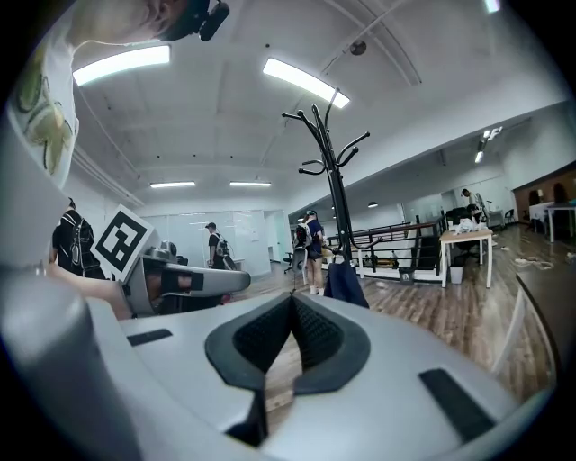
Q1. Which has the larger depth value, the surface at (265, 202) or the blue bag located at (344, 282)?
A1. surface at (265, 202)

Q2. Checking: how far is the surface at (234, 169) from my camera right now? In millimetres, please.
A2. 4103

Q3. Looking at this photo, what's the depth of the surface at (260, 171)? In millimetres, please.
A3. 4536

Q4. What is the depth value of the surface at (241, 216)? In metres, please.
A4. 4.670

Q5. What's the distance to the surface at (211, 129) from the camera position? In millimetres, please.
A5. 2479

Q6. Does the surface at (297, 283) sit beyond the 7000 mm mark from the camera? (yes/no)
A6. no

